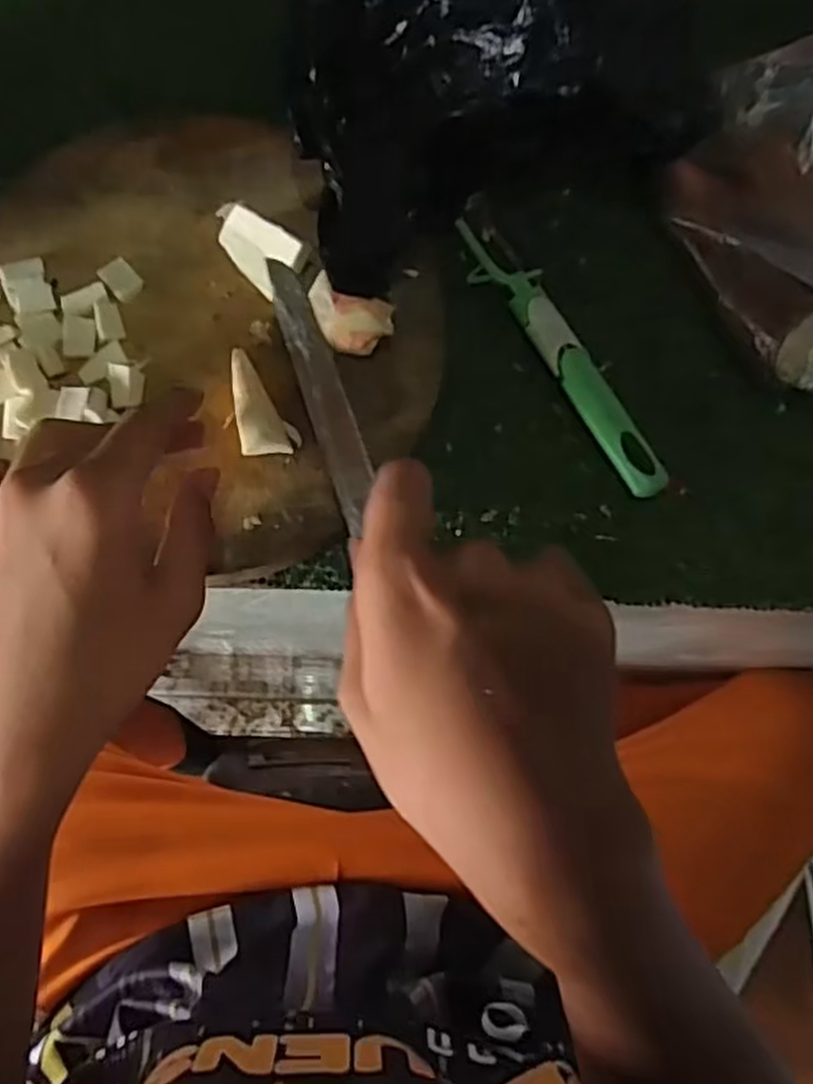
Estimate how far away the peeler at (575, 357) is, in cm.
37.3
